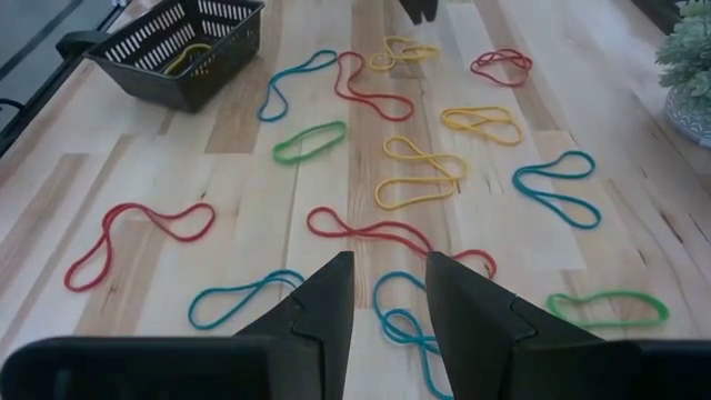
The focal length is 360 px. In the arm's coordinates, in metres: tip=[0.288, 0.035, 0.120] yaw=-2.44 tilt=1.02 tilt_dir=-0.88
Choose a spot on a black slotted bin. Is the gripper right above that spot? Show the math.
Black slotted bin: at (183, 22)
Where the gripper would land: (371, 372)
Gap right in the image ≈ -0.213 m
Gap up in the image ≈ 0.372 m
Image right, in the arm's axes = (cos(yaw), sin(yaw)) = (cos(-2.44), sin(-2.44)) = (-0.764, -0.645)
Image up, in the arm's axes = (-sin(yaw), cos(yaw)) = (0.645, -0.764)
Move = gap right × image right + gap up × image up = -0.213 × (-0.764, -0.645) + 0.372 × (0.645, -0.764) = (0.403, -0.147) m
Goal = tip + move = (0.288, 0.035) + (0.403, -0.147) = (0.691, -0.112) m
Length of the move = √(0.403² + (-0.147)²) = 0.429 m
Lined up (within 0.02 m)? 0.429 ≥ 0.02, so no
